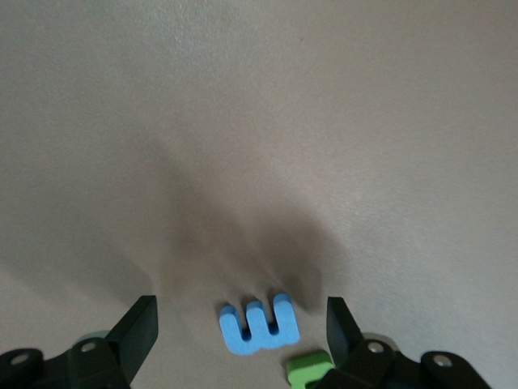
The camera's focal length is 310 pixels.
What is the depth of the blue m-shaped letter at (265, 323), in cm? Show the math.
Actual size ≈ 3.6 cm
Opposite edges: (222, 333), (295, 317)
Apparent size = sqrt((295 - 222)^2 + (333 - 317)^2) = 75 px
Distance = focal length * actual size / apparent size = 310 * 3.6 / 75 = 14.9 cm
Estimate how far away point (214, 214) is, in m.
0.15
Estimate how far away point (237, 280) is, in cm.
15.3
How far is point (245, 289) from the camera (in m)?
0.15
